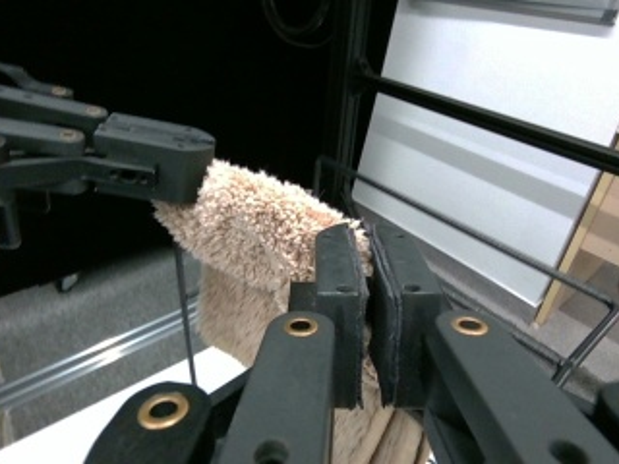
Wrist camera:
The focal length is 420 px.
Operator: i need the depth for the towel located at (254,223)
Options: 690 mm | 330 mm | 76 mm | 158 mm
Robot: 158 mm
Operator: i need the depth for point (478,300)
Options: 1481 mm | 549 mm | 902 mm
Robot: 1481 mm
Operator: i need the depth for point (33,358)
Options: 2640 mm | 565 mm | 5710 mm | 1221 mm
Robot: 1221 mm
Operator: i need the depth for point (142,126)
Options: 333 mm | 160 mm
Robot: 160 mm
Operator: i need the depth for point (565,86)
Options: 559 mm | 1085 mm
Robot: 1085 mm
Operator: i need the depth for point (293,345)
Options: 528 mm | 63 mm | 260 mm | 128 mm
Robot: 63 mm
